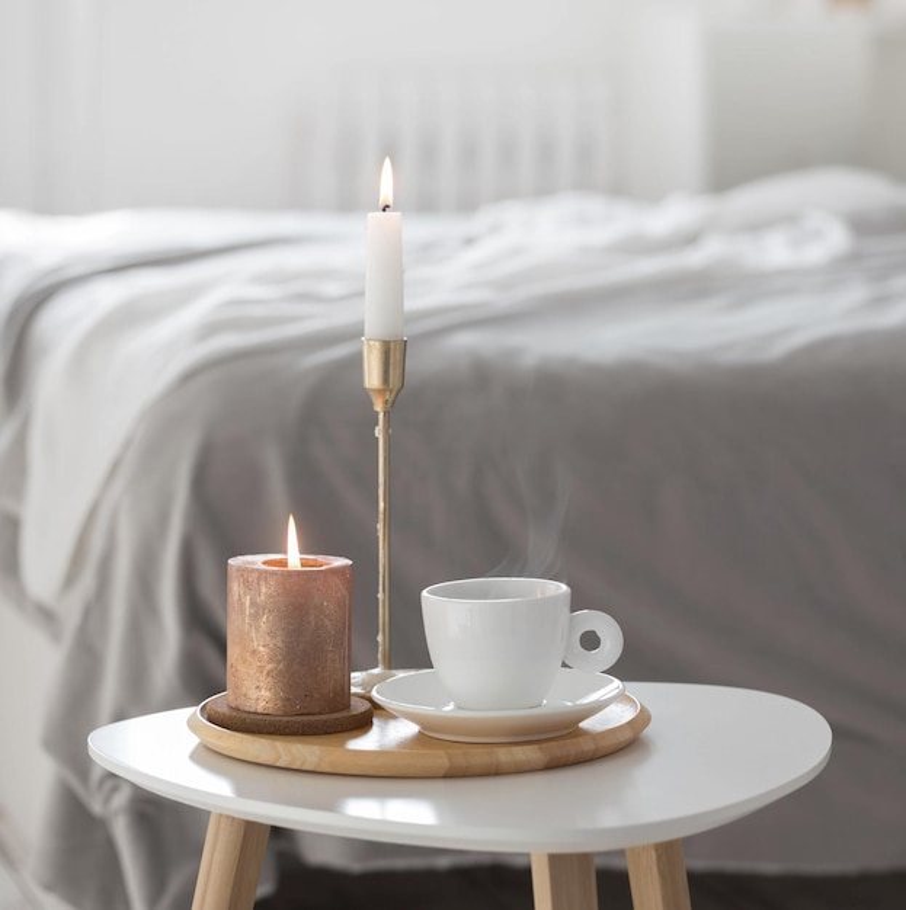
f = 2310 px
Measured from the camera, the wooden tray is 1.4 m away.
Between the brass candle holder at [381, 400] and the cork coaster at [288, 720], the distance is 0.2 m.
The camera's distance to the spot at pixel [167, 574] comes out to 2.0 m.
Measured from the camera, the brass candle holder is 1.5 m away.
